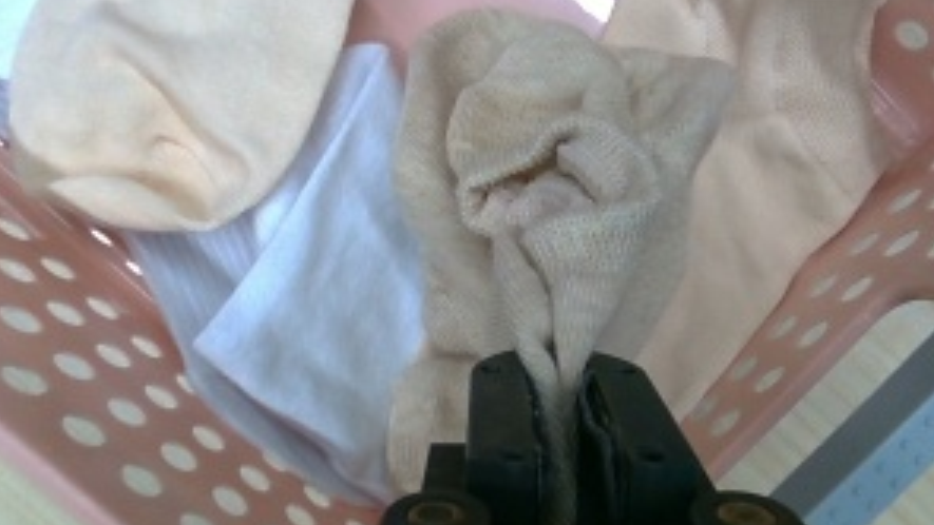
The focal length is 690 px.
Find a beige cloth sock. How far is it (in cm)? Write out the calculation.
Position in the image: (169, 77)
Opposite edges: (11, 109), (315, 109)
Size in pixels = 315 - 11 = 304 px
Physical size ≈ 7.9 cm
Distance = focal length * physical size / size in pixels = 690 * 7.9 / 304 = 17.9 cm
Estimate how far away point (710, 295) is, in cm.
19.6
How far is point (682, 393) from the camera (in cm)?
19.3
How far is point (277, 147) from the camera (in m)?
0.167
